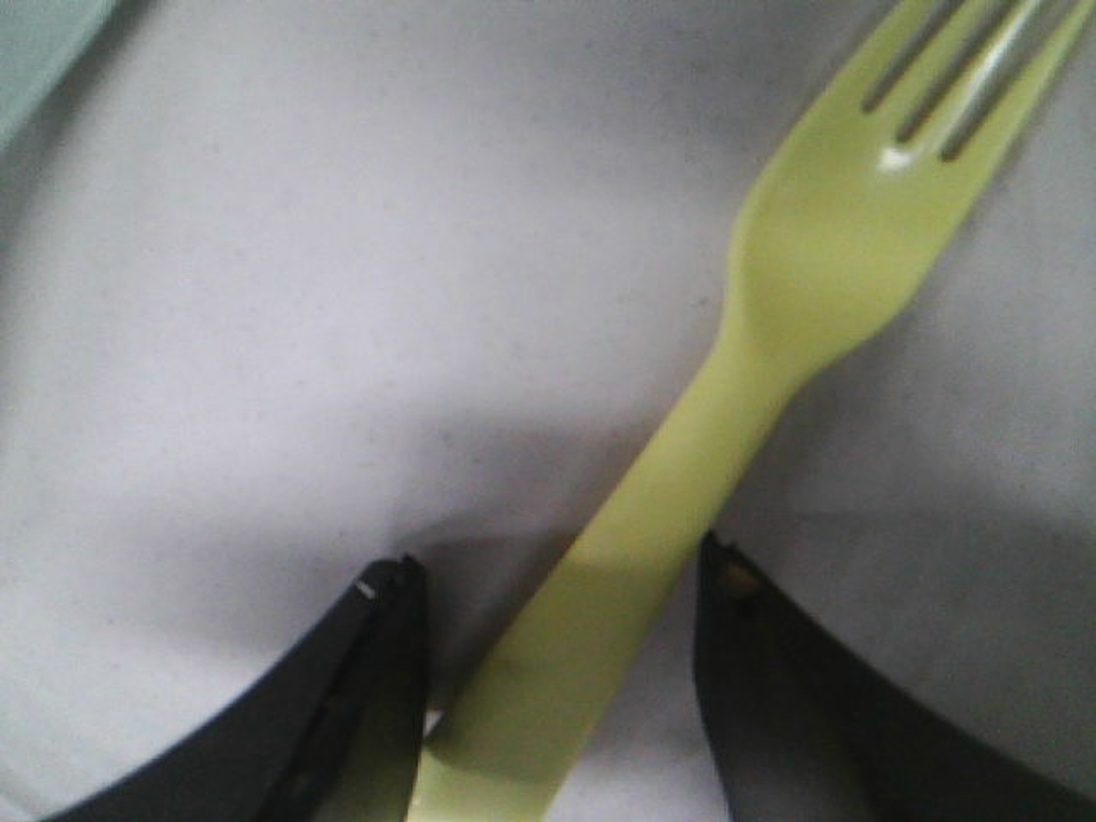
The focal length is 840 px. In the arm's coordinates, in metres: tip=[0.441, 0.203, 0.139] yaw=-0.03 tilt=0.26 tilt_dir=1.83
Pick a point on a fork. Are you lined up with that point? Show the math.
Fork: at (874, 180)
Where the gripper would land: (564, 622)
Offset right in the picture ≈ 0.040 m
Offset up in the picture ≈ 0.058 m
Picture right, in the arm's axes = (cos(yaw), sin(yaw)) = (cos(-0.03), sin(-0.03)) = (1.000, -0.030)
Picture up, in the arm's axes = (-sin(yaw), cos(yaw)) = (0.030, 1.000)
Move = offset right * picture right + offset up * picture up = 0.040 * (1.000, -0.030) + 0.058 * (0.030, 1.000) = (0.042, 0.057) m
New position = tip + move = (0.441, 0.203) + (0.042, 0.057) = (0.483, 0.260) m
Length of the move = sqrt(0.042^2 + 0.057^2) = 0.071 m
Lined up (within 0.02 m)? 0.071 >= 0.02, so no
